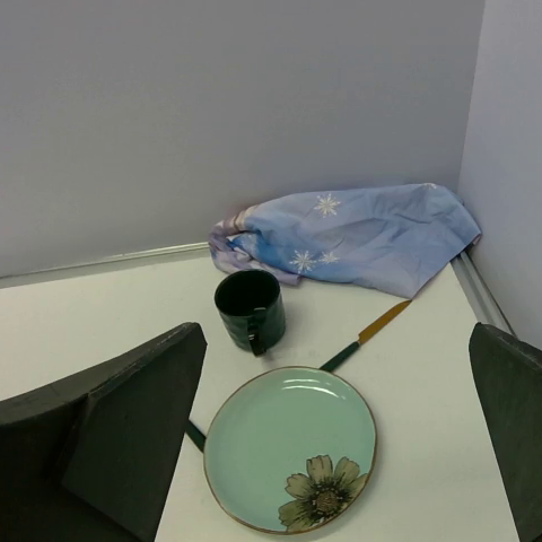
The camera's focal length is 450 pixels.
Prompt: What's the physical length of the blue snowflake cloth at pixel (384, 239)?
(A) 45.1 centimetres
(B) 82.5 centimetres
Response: A

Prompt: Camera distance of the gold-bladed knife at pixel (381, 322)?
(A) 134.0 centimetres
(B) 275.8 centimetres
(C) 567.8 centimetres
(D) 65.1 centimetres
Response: D

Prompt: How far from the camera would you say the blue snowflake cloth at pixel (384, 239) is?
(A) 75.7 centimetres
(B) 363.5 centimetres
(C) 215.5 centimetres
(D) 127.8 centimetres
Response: A

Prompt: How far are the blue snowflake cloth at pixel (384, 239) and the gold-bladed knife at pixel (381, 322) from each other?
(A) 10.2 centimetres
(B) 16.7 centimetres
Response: B

